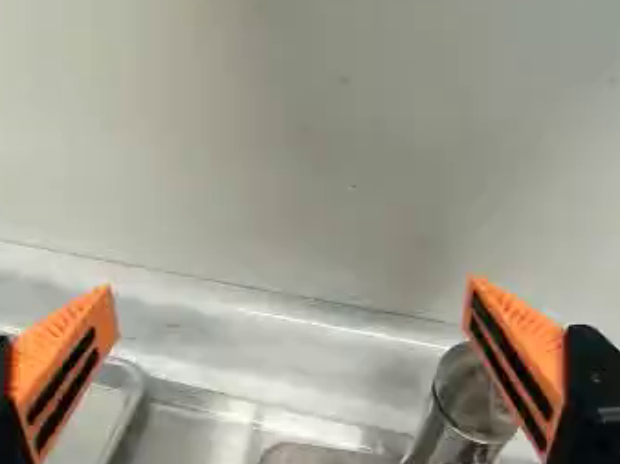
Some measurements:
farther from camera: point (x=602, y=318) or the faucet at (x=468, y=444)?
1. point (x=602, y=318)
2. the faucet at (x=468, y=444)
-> 1
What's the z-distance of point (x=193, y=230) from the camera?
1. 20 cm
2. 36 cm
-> 2
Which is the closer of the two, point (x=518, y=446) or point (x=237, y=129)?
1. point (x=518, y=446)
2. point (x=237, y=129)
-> 2
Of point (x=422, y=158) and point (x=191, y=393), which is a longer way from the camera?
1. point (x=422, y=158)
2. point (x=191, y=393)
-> 2
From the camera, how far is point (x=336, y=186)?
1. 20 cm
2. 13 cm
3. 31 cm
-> 3
